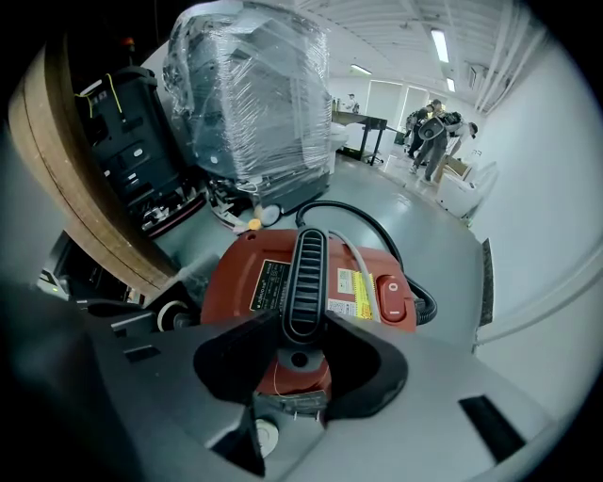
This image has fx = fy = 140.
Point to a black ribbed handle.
(303, 265)

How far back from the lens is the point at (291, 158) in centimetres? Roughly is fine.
62 centimeters

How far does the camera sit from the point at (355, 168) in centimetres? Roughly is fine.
140 centimeters

